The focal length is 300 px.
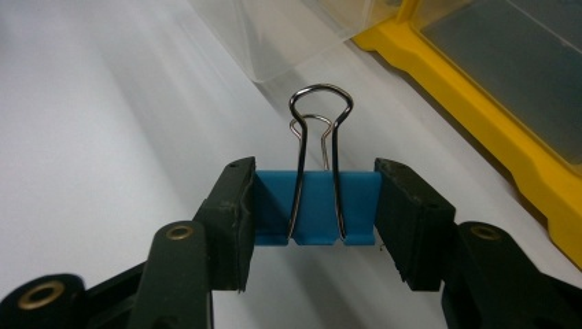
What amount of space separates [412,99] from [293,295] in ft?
0.42

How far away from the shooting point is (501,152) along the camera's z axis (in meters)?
0.14

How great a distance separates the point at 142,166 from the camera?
0.506ft

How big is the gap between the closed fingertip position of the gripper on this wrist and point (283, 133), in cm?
5.8

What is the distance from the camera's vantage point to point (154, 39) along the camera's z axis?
0.640 feet

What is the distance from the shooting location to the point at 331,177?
0.270ft

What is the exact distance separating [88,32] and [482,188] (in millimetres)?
257

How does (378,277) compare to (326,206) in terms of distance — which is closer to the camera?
(326,206)

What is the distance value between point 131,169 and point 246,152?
6.0 centimetres

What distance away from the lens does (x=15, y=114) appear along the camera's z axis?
16.7 cm

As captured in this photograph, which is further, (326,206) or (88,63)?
(88,63)

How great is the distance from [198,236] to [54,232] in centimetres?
11.9

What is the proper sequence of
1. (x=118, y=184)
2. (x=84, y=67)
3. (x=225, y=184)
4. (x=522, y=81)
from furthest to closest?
(x=84, y=67) > (x=118, y=184) > (x=522, y=81) > (x=225, y=184)

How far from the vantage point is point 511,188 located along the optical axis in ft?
0.50

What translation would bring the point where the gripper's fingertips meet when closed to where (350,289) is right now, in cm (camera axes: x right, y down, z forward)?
(1.7, 4.8, 1.7)

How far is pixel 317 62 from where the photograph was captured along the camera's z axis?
0.617 ft

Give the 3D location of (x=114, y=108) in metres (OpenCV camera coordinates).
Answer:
(-0.101, -0.032, 0.170)

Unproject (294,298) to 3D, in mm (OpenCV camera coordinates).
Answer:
(2, 58, 128)

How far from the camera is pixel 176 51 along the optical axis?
7.50 inches

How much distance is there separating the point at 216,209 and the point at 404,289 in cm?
10.2

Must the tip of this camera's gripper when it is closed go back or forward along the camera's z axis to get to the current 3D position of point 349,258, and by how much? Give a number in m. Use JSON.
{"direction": "forward", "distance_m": 0.023}

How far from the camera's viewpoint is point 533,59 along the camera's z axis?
123 mm

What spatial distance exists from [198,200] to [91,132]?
7.5 centimetres

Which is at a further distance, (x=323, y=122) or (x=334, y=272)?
(x=323, y=122)

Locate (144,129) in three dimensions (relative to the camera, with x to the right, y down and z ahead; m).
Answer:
(-0.080, -0.019, 0.164)

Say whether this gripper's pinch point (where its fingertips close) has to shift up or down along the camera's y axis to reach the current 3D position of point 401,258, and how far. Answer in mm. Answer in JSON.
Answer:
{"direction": "down", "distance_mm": 17}

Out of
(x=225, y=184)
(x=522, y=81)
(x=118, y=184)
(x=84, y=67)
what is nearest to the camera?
(x=225, y=184)
